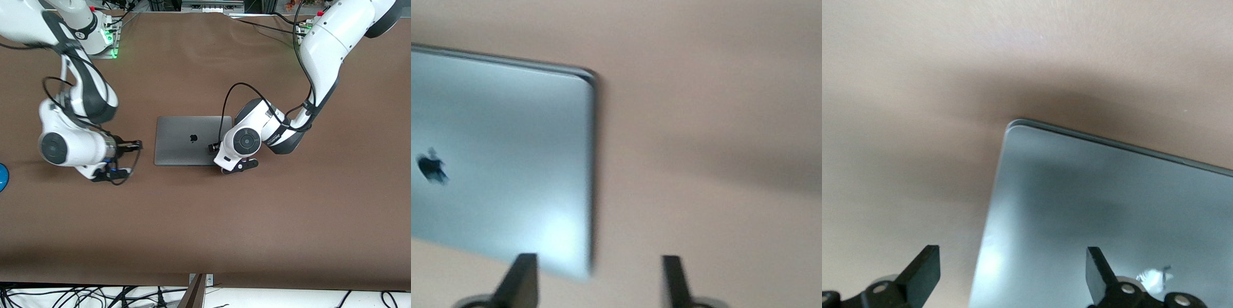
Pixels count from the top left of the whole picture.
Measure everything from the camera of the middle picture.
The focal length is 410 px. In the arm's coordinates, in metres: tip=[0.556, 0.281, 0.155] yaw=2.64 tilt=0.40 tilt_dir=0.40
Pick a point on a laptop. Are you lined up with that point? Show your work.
Laptop: at (447, 159)
Spot straight below the gripper: (666, 120)
Error right in the image ≈ -0.194 m
Error up in the image ≈ -0.053 m
Image right, in the arm's axes = (cos(yaw), sin(yaw)) = (cos(2.64), sin(2.64)) = (-0.877, 0.481)
Image up, in the arm's axes = (-sin(yaw), cos(yaw)) = (-0.481, -0.877)
Move = error right × image right + error up × image up = -0.194 × (-0.877, 0.481) + (-0.053) × (-0.481, -0.877) = (0.196, -0.047) m
Goal = tip + move = (0.556, 0.281) + (0.196, -0.047) = (0.752, 0.234) m
Distance to move = √(0.196² + (-0.047)²) = 0.202 m
Lined up (within 0.02 m)? 0.202 ≥ 0.02, so no
